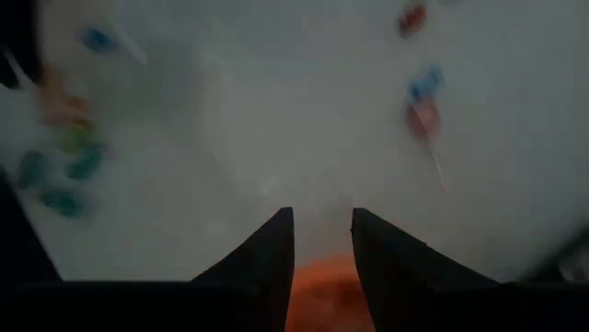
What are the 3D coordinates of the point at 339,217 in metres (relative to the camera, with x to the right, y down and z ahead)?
(0.041, 0.048, 0.290)

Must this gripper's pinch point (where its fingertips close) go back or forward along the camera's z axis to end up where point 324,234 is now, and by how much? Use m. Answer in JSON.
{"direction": "forward", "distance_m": 0.180}

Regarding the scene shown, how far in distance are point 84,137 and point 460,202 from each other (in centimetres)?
40.9

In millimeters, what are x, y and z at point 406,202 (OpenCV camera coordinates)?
(103, 33, 282)

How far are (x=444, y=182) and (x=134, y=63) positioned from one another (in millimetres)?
362

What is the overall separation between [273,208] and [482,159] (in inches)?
7.97

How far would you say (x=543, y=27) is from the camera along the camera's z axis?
283 mm

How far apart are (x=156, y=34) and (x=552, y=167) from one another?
0.431 meters

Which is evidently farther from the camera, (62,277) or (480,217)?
(62,277)

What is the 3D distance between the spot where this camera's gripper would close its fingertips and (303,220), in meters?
0.188

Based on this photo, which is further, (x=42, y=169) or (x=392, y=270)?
(x=42, y=169)

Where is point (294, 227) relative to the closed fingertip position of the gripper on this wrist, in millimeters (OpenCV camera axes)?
(-12, 40, 186)

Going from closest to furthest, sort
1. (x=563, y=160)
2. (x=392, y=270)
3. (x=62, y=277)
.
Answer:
1. (x=392, y=270)
2. (x=563, y=160)
3. (x=62, y=277)

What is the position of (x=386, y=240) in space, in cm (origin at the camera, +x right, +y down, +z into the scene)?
(2.3, 1.9, 7.7)

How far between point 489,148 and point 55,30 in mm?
514

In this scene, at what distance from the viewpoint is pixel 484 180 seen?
273 millimetres

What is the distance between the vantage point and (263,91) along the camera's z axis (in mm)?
320

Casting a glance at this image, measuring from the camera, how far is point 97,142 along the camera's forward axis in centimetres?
34.2

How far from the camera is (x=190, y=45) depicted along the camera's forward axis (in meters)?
0.342

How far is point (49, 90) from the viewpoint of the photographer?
1.187ft

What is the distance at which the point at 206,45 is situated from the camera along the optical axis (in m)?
0.338

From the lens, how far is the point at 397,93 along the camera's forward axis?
0.297 meters

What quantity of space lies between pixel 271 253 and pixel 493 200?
0.893 ft

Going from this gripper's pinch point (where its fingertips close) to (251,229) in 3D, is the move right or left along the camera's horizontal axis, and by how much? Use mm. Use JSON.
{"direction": "left", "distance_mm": 55}

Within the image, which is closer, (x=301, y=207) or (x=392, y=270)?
(x=392, y=270)

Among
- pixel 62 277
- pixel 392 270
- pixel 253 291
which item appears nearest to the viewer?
pixel 253 291

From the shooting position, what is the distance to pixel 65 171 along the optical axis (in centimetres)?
34.3
